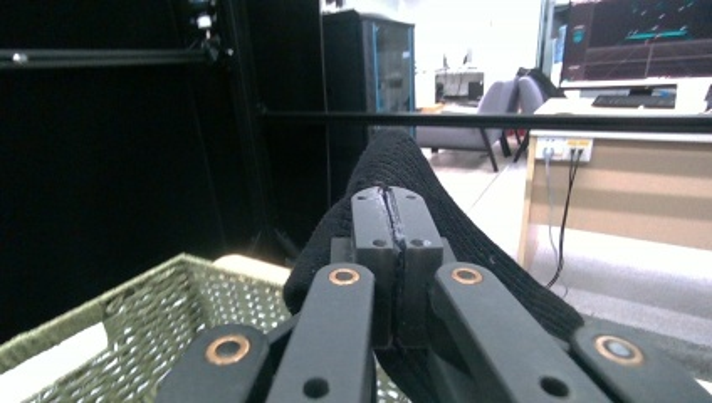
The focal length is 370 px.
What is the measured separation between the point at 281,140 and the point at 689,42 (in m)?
1.51

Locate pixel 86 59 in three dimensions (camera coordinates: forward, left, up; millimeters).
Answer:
(981, 728, 384)

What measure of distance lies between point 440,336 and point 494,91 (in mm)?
3385

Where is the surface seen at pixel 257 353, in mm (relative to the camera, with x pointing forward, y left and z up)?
(55, 15, -23)

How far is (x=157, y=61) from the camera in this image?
1143 mm

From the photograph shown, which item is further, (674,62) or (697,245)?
(674,62)

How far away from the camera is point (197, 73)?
50.61 inches

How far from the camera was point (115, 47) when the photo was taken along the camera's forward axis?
1059 mm

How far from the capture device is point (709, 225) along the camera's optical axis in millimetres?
1117

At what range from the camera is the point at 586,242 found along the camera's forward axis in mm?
1900

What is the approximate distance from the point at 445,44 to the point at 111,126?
439.3 centimetres

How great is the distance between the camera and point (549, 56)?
12.108 ft

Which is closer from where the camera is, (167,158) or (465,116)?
(465,116)

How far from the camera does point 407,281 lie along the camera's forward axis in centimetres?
8.2

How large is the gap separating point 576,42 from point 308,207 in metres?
1.27

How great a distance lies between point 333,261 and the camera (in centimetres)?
9.0

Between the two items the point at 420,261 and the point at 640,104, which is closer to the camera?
the point at 420,261

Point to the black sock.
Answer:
(471, 244)
